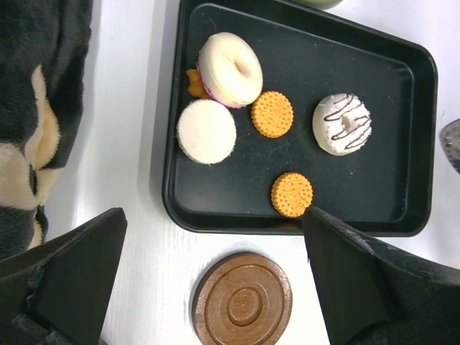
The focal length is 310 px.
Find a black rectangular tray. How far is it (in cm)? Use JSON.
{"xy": [325, 57], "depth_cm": 36.2}
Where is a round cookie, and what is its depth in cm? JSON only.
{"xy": [272, 108], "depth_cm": 32.3}
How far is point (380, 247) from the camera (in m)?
0.093
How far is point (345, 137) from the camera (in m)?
0.333
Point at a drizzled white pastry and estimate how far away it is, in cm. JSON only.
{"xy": [341, 118], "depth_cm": 33.4}
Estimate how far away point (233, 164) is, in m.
0.319
